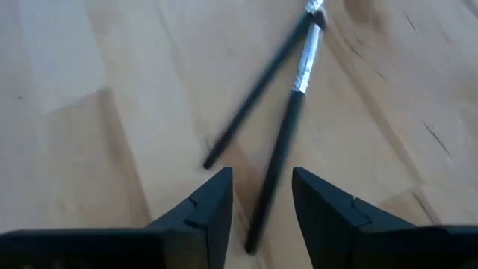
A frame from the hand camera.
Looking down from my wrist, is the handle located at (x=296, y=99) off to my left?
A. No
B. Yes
A

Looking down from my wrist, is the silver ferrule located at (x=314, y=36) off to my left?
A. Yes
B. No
B

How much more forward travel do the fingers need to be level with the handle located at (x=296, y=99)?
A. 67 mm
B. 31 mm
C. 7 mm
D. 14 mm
B

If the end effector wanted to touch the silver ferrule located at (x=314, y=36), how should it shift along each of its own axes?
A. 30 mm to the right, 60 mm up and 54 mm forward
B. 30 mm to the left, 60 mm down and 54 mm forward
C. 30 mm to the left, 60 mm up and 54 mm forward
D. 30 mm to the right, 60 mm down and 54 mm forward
A

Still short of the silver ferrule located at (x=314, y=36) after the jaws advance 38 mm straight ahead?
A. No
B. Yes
B

